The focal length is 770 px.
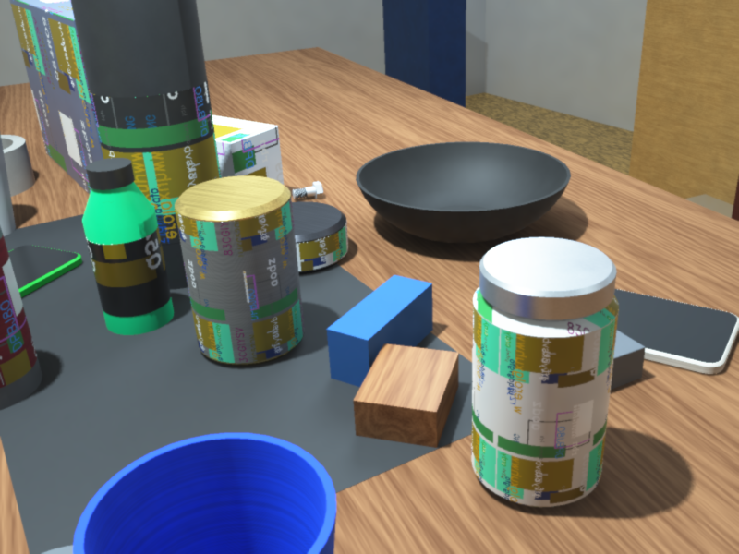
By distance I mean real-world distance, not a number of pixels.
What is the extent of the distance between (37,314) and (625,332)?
1.421ft

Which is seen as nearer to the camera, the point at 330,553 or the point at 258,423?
the point at 330,553

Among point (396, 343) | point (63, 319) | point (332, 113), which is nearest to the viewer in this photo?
point (396, 343)

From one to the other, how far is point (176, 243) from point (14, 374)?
16.7 cm

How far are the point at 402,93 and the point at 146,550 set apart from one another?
1008 mm

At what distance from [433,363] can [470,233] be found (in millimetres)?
196

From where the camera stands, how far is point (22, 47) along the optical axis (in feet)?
3.031

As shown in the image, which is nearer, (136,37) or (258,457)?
(258,457)

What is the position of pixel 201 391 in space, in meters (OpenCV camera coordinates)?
(-0.106, 0.072, 0.490)

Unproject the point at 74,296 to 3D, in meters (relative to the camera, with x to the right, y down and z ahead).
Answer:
(-0.236, 0.016, 0.619)

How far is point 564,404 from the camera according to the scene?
350 millimetres

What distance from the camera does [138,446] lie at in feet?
1.453

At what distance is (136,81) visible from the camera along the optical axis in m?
0.549

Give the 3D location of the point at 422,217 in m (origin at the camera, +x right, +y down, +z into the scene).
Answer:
(0.043, -0.048, 0.623)

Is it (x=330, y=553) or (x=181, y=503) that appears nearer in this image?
(x=330, y=553)

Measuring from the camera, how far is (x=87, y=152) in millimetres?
789

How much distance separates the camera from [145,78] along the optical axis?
1.801 ft

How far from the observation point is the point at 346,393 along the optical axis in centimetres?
48.0

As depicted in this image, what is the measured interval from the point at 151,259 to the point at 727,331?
0.393 meters

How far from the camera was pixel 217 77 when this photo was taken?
1.379 metres

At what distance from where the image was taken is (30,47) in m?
0.886

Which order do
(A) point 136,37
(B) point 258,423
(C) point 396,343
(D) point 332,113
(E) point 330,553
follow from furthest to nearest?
1. (D) point 332,113
2. (A) point 136,37
3. (C) point 396,343
4. (B) point 258,423
5. (E) point 330,553

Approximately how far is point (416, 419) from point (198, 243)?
6.77 inches
